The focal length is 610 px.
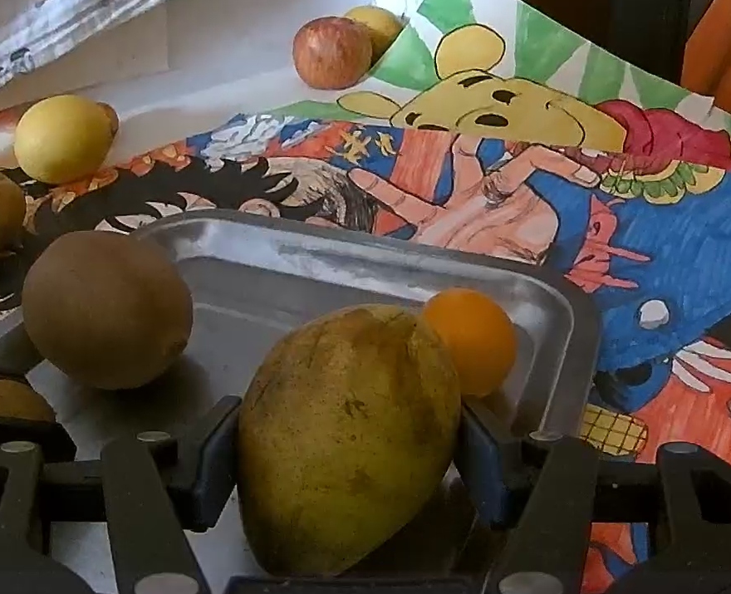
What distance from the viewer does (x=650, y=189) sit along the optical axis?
23.5cm

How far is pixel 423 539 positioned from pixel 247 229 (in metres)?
0.171

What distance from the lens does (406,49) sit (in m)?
0.498

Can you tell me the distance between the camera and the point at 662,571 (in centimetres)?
5.6

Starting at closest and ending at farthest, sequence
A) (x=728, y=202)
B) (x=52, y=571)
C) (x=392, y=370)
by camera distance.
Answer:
(x=52, y=571) < (x=392, y=370) < (x=728, y=202)

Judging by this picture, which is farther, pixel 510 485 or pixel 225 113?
pixel 225 113

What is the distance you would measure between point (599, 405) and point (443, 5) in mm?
413

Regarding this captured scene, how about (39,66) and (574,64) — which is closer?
(39,66)

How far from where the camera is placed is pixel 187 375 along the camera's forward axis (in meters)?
0.208

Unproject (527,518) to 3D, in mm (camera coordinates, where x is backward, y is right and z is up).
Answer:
(-72, 20, -28)

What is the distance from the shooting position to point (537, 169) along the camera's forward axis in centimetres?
26.9

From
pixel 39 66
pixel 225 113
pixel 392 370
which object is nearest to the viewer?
pixel 392 370

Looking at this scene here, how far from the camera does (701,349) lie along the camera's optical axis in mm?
192

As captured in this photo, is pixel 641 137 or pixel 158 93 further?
pixel 158 93

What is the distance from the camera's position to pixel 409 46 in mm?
497

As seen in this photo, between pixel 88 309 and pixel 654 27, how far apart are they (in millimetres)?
641

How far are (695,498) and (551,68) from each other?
1.492 feet

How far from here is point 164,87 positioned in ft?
1.536

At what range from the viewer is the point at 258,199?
32.8 cm

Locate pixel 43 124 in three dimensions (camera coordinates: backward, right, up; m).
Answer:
(-0.322, -0.190, 0.100)

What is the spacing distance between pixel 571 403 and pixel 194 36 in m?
0.432

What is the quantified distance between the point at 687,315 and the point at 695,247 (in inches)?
1.15

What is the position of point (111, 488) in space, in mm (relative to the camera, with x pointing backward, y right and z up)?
(-79, -35, -27)
